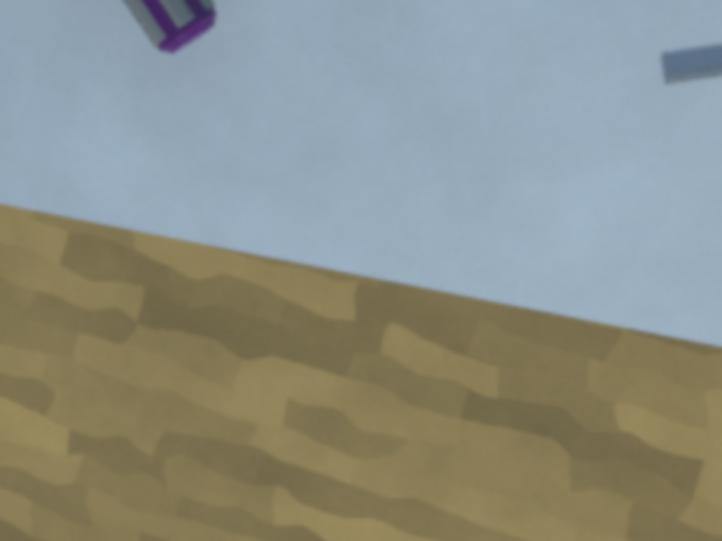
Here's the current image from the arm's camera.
Relative to the camera, the spot at pixel x=603, y=505 sits at a depth of 42 cm.
In this image, the depth of the spot at pixel x=173, y=288 is roughly 41 cm.
The distance of the spot at pixel x=603, y=505 from the spot at pixel x=442, y=134 is about 14 cm.
The estimated depth of the spot at pixel x=304, y=182 from the camera is 40 cm.
